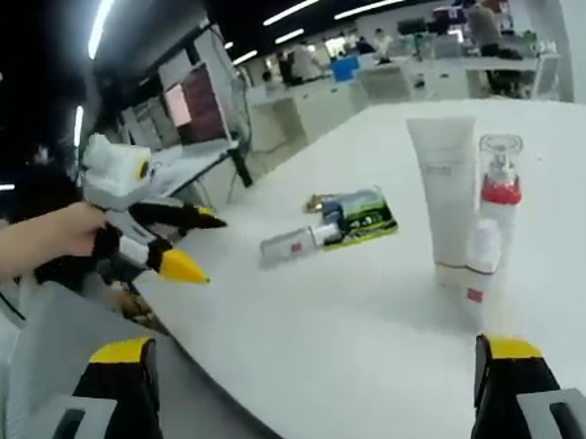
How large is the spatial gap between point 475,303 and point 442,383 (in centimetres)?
7.8

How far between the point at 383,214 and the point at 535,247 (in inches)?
9.74

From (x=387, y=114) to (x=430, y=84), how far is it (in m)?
1.471

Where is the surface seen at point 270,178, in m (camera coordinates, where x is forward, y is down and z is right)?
(0.793, -0.118, -0.067)

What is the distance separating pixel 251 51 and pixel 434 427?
5.953 meters

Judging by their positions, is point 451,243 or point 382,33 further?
point 382,33

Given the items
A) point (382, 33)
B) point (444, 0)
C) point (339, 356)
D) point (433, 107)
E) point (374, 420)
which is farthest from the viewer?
point (382, 33)

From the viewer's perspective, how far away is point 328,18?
4517 mm

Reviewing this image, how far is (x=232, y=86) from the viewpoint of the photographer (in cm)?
65.3

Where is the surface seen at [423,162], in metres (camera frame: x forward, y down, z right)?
(0.222, -0.051, 0.114)

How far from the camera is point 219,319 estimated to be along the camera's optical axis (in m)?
0.370

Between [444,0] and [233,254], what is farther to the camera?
[444,0]

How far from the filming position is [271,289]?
0.388 meters

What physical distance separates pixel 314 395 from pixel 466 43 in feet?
16.057

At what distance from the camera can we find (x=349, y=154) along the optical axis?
0.726 m

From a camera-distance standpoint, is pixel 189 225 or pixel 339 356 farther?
pixel 189 225

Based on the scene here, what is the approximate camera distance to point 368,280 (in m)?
0.335

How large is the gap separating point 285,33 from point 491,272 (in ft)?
19.343

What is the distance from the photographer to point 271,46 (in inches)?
189.00

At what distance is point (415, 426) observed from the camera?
0.165m

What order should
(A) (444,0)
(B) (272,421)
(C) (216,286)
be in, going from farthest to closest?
(A) (444,0) → (C) (216,286) → (B) (272,421)

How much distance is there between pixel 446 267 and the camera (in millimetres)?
260

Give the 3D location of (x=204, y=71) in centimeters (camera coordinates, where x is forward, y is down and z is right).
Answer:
(61.7, -38.0, -23.4)
